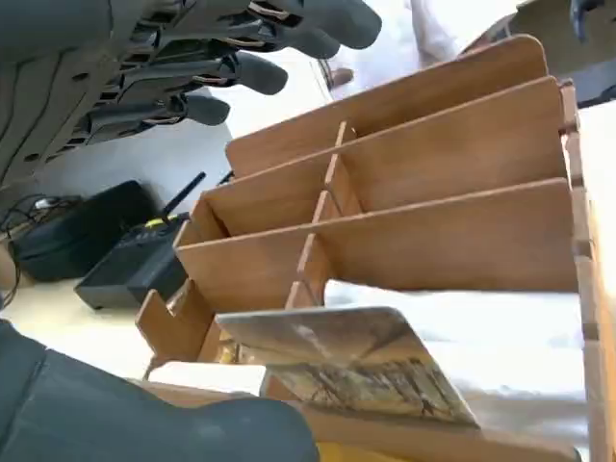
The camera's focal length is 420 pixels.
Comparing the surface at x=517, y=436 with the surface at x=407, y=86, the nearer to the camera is the surface at x=517, y=436.
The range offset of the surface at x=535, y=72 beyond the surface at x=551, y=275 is 3.6cm.
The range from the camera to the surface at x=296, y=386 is 12.6cm.
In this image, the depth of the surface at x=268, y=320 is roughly 10.1cm.
